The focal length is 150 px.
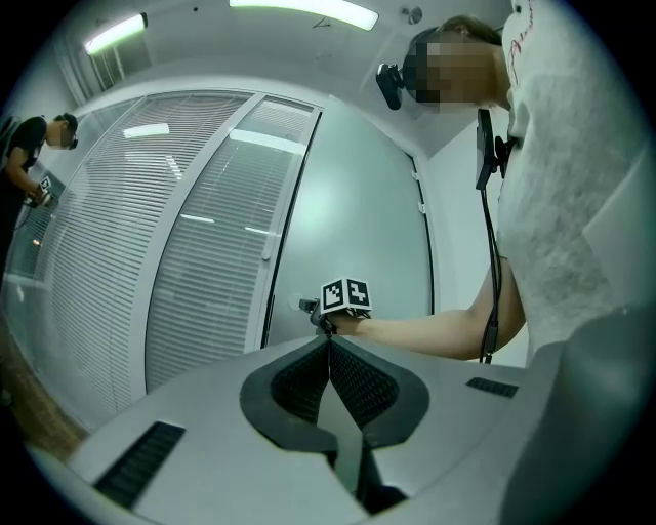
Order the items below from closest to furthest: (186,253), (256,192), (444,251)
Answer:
(186,253), (256,192), (444,251)

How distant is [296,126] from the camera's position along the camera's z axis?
74.6 centimetres

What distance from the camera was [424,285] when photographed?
0.78 metres

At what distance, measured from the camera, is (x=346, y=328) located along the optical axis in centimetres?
29.2

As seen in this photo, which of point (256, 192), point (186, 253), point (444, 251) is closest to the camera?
point (186, 253)

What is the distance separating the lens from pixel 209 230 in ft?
1.64

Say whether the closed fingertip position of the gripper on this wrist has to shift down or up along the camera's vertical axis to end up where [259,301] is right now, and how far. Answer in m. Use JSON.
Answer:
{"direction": "down", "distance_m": 0.086}

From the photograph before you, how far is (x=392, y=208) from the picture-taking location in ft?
2.71

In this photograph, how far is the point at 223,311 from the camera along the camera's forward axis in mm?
459

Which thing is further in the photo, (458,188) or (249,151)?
(458,188)

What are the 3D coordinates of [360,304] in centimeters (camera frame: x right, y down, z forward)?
(6.2, 8.3, 28.6)

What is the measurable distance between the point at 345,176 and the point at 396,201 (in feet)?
1.12

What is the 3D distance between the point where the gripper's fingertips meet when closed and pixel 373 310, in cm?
59.2

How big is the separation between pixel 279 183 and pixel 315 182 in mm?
171

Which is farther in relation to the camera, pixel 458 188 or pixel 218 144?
pixel 458 188

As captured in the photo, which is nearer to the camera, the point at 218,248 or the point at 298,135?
the point at 218,248

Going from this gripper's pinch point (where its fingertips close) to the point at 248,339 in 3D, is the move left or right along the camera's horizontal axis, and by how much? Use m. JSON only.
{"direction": "left", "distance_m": 0.269}

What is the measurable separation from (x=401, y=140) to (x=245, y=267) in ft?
5.05

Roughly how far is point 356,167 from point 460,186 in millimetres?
845

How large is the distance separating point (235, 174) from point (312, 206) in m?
0.38

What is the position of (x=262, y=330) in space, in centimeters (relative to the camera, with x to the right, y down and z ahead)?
(-21.2, 22.8, 45.8)

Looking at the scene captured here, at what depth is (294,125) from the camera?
2.436ft

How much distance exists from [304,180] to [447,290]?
1023 mm

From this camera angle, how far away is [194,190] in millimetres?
500

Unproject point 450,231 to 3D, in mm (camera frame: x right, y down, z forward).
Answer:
(892, -217, 943)

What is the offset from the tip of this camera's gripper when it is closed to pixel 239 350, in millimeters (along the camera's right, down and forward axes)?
(-301, 242, 319)

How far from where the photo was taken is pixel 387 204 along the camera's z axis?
0.82 metres
